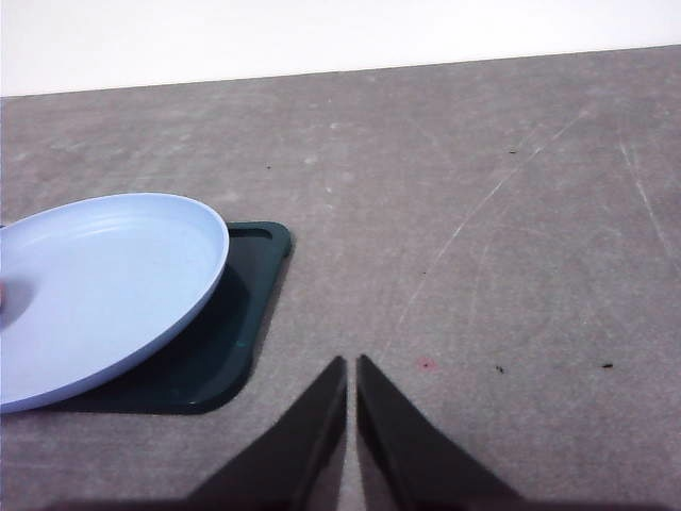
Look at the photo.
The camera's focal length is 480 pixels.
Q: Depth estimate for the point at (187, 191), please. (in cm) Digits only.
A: 43.3
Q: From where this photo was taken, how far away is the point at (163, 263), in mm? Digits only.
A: 331
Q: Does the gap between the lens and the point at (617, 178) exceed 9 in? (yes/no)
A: Yes.
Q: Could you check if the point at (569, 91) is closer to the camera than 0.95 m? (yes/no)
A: Yes.
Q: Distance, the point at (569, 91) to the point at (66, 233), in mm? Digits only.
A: 520
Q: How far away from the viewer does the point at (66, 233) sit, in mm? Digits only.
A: 359
